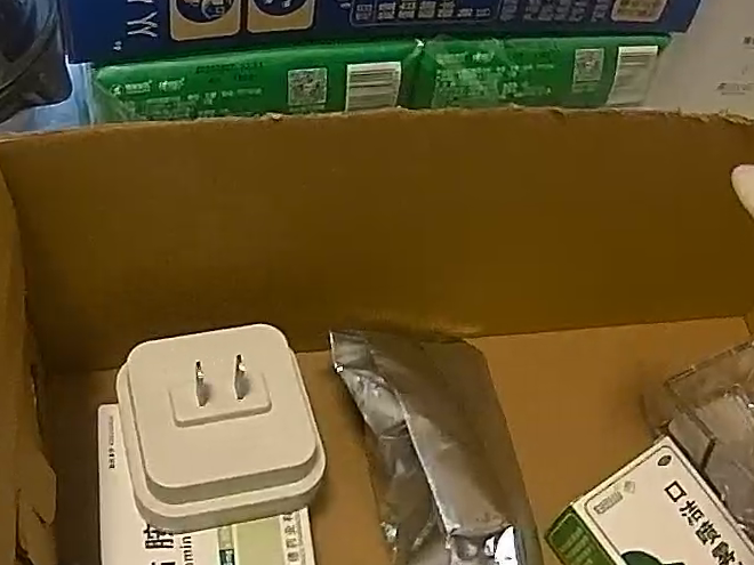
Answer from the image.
Since the green-and-white carton @ column 666, row 551 won't move, the white plug adapter @ column 219, row 424 must go to the right in the image to meet it.
With the camera unmoved, the horizontal direction the cardboard box @ column 242, row 217 must move in to be centred is right.
The horizontal direction the white plug adapter @ column 219, row 424 must move in the image to reach the crumpled foil pouch @ column 441, row 468 is right.
The vertical direction in the picture that takes the white plug adapter @ column 219, row 424 to the green-and-white carton @ column 666, row 551 is down.
